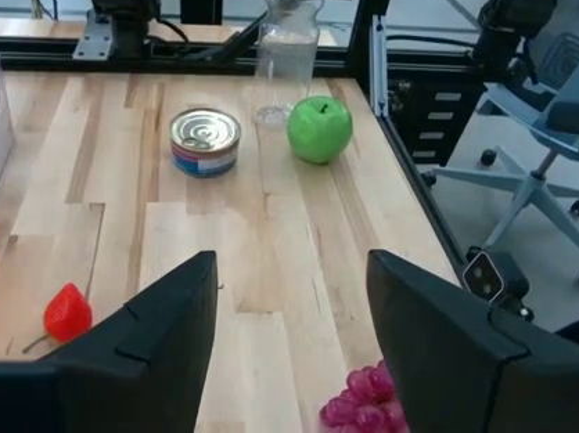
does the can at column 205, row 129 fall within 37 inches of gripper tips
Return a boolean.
true
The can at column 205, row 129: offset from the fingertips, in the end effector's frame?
left: 2.7 inches / down: 2.4 inches / forward: 16.8 inches
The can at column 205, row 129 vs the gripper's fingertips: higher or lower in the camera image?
higher
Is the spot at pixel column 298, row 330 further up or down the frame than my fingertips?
down
